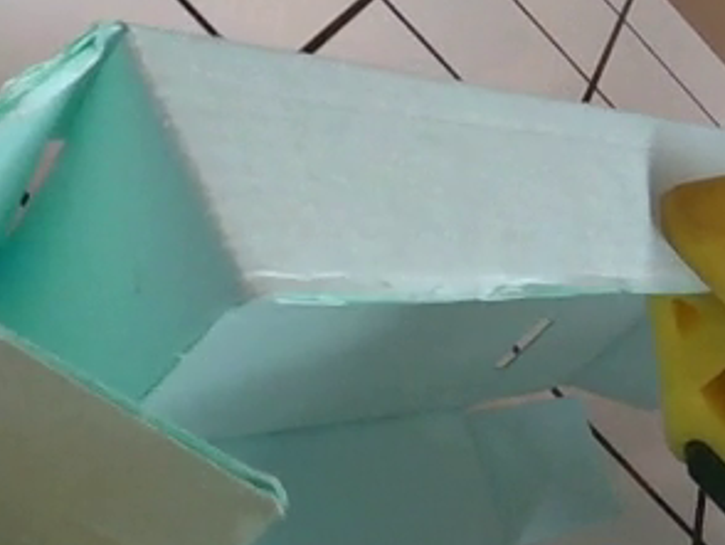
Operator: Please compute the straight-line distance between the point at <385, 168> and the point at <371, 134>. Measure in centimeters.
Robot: Approximately 0.5 cm.
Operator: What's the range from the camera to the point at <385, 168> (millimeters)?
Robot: Approximately 118 mm.
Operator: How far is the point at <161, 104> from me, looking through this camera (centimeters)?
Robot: Approximately 9.9 cm.
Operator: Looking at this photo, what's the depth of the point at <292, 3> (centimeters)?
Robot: Approximately 32.7 cm.
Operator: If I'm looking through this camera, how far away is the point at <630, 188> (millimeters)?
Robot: Approximately 156 mm.
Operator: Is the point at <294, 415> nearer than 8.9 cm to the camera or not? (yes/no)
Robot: No.
